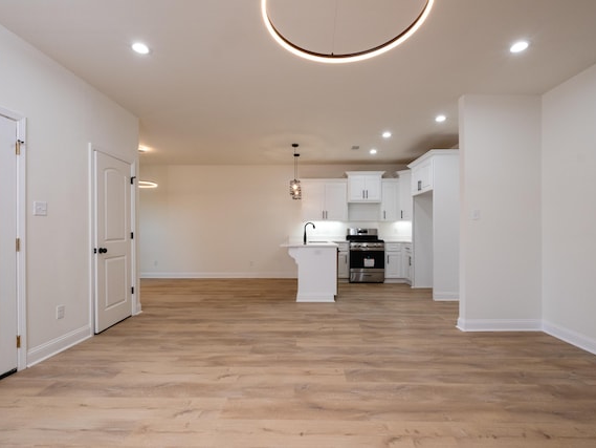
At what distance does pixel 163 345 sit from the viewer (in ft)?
9.65

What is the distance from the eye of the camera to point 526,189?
3458 mm

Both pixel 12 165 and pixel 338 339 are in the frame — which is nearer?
pixel 12 165

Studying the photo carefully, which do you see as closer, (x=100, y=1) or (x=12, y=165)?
(x=100, y=1)

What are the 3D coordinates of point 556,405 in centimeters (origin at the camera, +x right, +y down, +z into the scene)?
(177, 124, 198)

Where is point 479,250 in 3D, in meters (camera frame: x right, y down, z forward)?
(2.16, 0.31, 3.44)

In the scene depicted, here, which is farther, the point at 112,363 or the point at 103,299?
the point at 103,299

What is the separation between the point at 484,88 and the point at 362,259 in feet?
12.9

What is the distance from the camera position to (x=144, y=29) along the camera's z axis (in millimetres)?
2238

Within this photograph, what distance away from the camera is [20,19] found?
212 cm

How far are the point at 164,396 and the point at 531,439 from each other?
2343 millimetres

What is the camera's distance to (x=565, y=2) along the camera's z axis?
2.03 m

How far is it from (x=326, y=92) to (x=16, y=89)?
290 cm

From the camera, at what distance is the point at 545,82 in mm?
3158

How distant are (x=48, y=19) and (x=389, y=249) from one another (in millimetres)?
6250

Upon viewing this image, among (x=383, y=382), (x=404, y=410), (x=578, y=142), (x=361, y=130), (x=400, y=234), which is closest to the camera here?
(x=404, y=410)

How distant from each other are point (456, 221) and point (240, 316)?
3.85 m

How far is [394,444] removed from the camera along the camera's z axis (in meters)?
1.61

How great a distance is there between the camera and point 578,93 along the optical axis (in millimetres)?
3021

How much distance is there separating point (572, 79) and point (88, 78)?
5.12 m

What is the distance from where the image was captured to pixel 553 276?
3328 mm

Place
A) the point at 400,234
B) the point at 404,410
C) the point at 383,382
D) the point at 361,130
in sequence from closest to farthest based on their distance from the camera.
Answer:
the point at 404,410 < the point at 383,382 < the point at 361,130 < the point at 400,234

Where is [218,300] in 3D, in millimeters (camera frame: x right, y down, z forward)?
(-1365, 1305, 4836)
